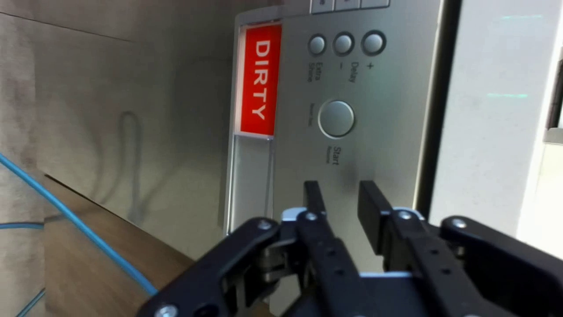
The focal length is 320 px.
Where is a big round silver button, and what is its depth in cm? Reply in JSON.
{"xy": [336, 119], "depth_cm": 19.1}
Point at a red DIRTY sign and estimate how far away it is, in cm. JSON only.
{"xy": [260, 79], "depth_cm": 23.1}
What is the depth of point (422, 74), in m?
0.164
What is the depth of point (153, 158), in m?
0.360
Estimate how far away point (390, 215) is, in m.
0.128
